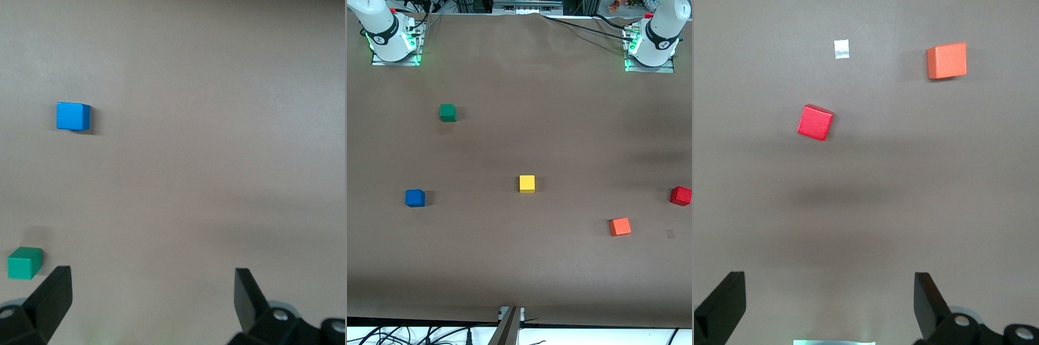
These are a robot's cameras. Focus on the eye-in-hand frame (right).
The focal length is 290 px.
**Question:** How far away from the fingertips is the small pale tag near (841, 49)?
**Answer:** About 0.422 m

